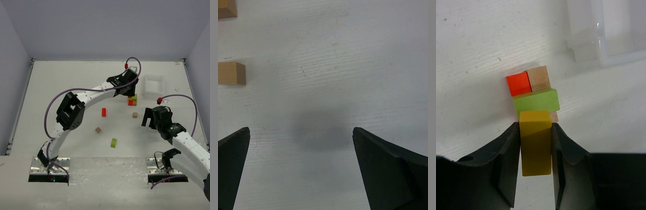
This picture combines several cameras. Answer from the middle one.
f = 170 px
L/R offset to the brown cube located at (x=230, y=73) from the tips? 7.9cm to the left.
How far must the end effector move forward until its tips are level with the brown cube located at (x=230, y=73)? Roughly 6.7cm ahead of the tips.
